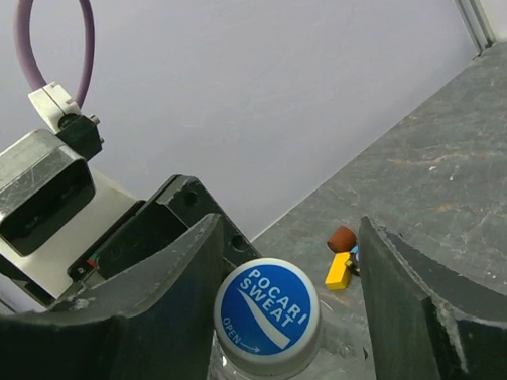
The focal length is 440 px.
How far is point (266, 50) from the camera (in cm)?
76.9
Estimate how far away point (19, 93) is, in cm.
66.4
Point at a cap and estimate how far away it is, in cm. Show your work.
Pixel: (266, 301)
Endpoints: (215, 320), (320, 320)
Span in the image = 320 - 215 = 105 px
Actual span ≈ 2.8 cm
Depth = focal length · actual span / span in the image = 440 · 2.8 / 105 = 11.7 cm
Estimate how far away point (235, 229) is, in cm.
22.4
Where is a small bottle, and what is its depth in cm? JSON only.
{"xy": [289, 367], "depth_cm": 11.3}
